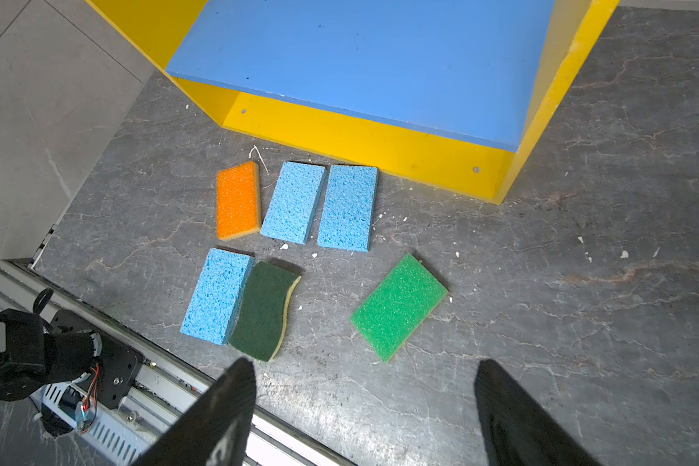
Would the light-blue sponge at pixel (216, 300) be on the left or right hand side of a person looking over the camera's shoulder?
left

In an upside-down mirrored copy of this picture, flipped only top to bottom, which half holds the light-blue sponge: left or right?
left

